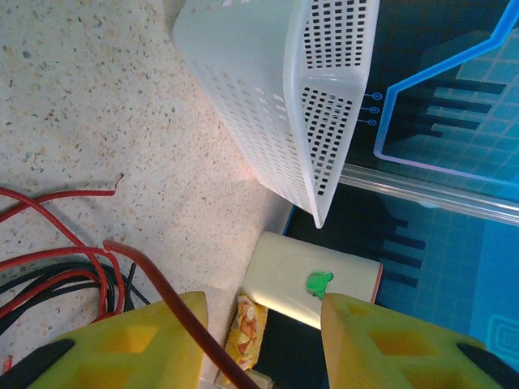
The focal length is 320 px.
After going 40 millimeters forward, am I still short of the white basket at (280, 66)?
Yes.
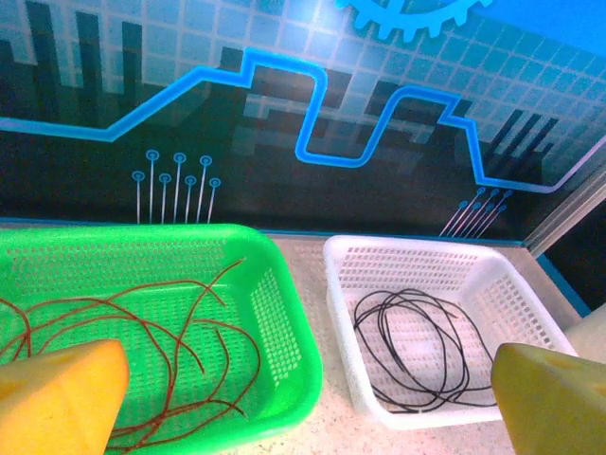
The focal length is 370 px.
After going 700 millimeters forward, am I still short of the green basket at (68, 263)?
No.
